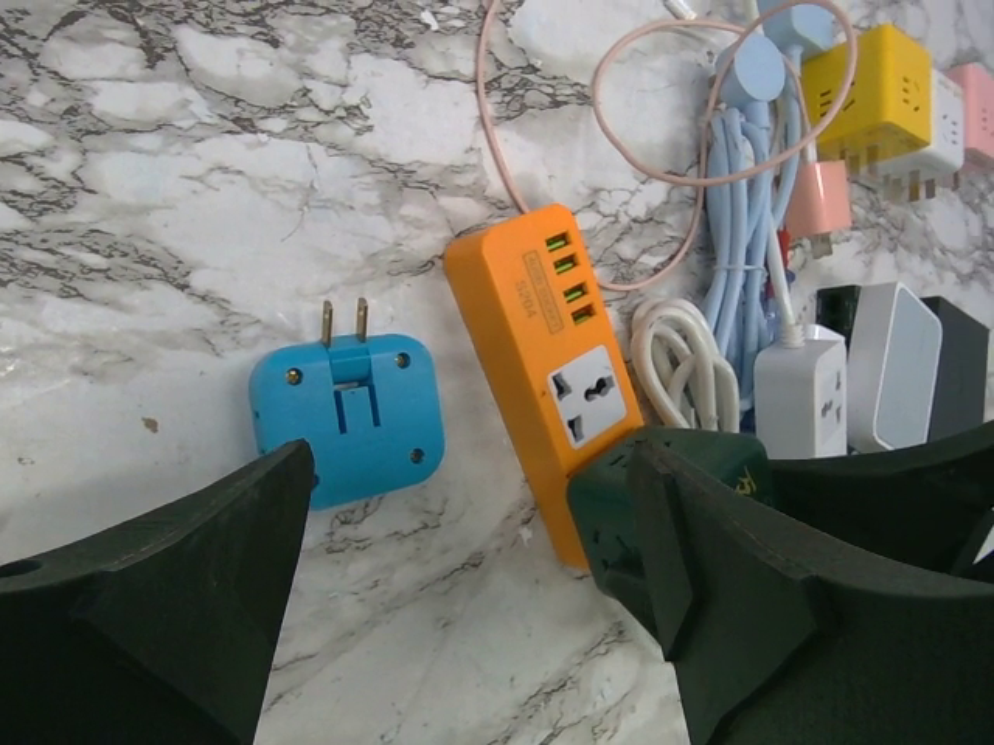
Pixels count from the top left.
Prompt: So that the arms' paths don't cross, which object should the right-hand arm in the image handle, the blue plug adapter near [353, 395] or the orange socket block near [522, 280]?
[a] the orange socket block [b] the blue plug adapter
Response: [a] the orange socket block

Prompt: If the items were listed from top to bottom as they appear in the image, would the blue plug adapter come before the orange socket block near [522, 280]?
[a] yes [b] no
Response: [b] no

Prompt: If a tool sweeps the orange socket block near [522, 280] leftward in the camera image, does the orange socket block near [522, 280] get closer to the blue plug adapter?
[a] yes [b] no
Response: [a] yes

